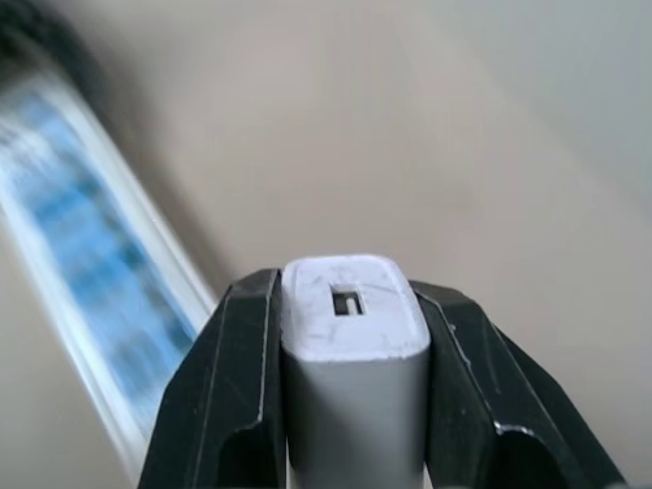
1. For this image, determine the depth of the white charger at 354,358. Report lengths in cm. A rough figure will do. Say it as you would aloud.
Seven centimetres
2. Pixel 120,233 and the white charger at 354,358: distance, in cm? A rough figure will do. Say it as you would aloud.
Fifteen centimetres
3. What's the camera depth reading for pixel 326,441, in cm? A rough figure will do. Say it as you would aloud.
Seven centimetres
4. pixel 249,325 or pixel 120,233 nearer to camera
Pixel 249,325
